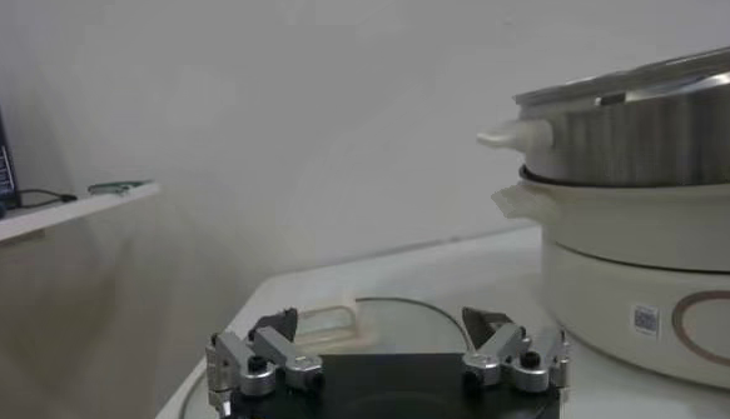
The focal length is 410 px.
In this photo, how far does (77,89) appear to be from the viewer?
0.714 meters

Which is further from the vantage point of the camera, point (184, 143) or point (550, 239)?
point (184, 143)

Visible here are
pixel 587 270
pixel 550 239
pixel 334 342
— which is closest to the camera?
pixel 587 270

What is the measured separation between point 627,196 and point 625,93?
0.065m

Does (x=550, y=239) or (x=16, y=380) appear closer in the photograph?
(x=550, y=239)

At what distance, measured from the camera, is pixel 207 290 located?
77.4 centimetres

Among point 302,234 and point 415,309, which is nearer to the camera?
point 415,309

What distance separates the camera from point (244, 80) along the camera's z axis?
2.263 ft

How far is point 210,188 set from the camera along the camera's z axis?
73.3cm

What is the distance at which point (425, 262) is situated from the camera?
2.111ft

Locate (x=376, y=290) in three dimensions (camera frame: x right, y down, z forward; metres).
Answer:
(0.015, 0.113, 0.573)

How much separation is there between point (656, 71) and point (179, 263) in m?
0.758

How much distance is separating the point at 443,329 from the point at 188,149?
0.541 m

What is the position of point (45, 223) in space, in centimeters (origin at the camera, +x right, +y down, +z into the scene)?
(-33.8, 1.4, 42.5)

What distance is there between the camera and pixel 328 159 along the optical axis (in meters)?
0.707

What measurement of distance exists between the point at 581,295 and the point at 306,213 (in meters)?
0.494

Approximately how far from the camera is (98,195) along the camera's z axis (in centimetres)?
51.4

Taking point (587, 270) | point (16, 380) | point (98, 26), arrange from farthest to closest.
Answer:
point (16, 380) → point (98, 26) → point (587, 270)

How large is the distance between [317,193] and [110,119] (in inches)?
15.33

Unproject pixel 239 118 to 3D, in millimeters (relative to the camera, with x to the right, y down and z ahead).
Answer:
(-214, -155, 703)

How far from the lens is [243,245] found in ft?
2.462

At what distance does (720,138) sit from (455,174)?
0.465 meters

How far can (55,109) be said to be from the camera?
0.724 m
